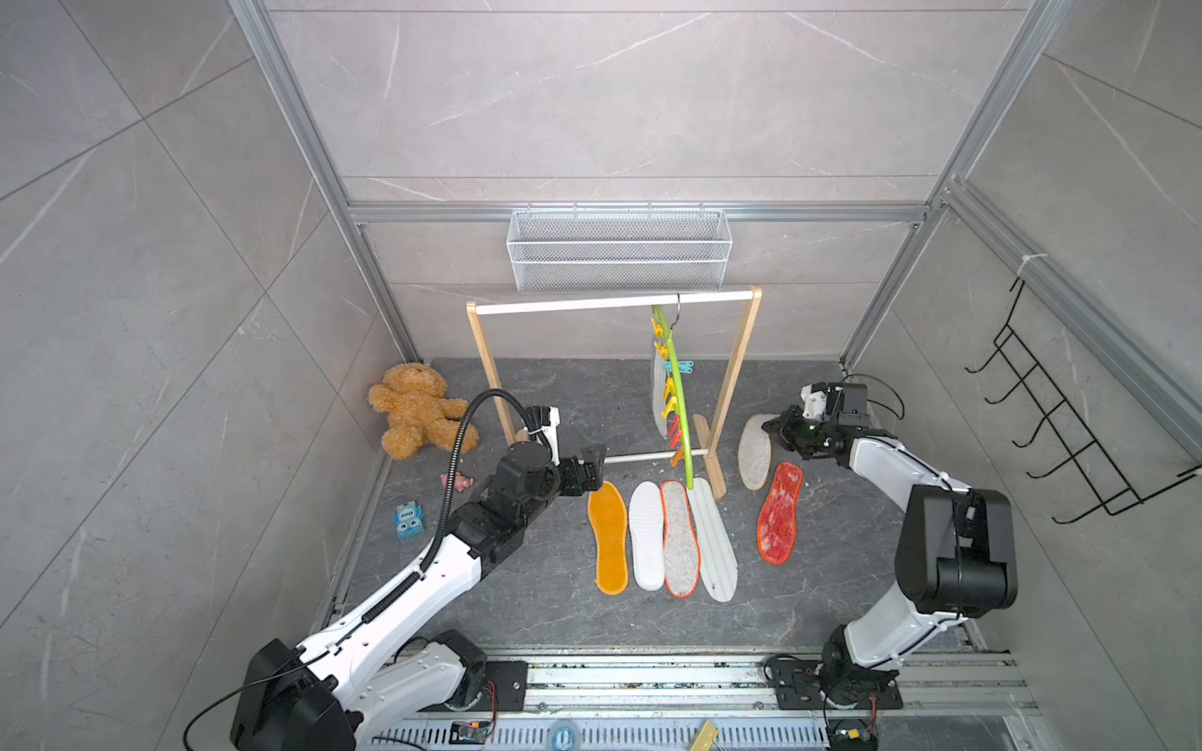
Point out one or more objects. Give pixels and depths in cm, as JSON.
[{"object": "red orange-edged insole", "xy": [778, 516], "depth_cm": 94.6}, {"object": "yellow fuzzy insole", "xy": [608, 519], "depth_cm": 94.2}, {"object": "white foam insole", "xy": [648, 540], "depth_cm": 90.6}, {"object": "white wire mesh basket", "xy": [563, 259], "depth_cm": 95.1}]
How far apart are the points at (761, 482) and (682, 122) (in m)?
0.69
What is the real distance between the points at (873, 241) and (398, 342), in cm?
116.0
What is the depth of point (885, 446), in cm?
64.3
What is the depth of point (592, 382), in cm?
118.8
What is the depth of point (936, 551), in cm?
48.0
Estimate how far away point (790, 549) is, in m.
0.89
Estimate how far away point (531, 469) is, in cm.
57.7
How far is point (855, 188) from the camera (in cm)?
92.0
